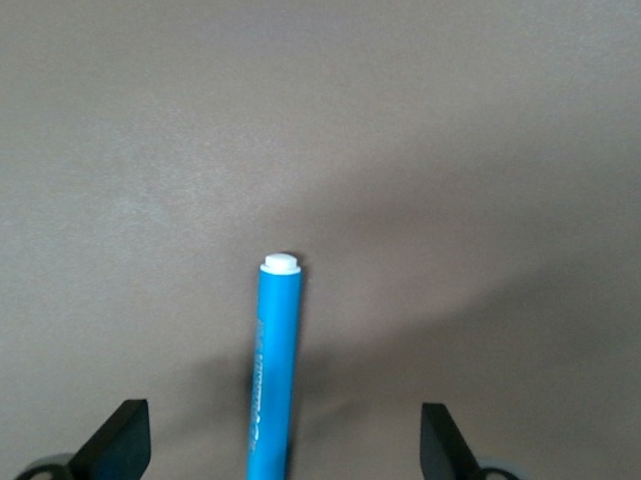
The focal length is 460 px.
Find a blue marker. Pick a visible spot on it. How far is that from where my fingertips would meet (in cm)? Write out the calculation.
Where the fingertips would meet: at (290, 413), depth ≈ 16.4 cm
Blue marker: at (278, 272), depth ≈ 17.3 cm
Forward = object depth - fingertip depth = 17.3 - 16.4 = 0.9 cm
Right of the fingertips ≈ -0.5 cm
Down from the fingertips ≈ -5.0 cm
Distance = sqrt(forward^2 + right^2 + down^2) = sqrt(0.9^2 + (-0.5)^2 + (-5.0)^2) = 5.1 cm
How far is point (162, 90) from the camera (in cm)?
17.9
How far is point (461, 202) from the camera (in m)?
0.18
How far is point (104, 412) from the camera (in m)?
0.19
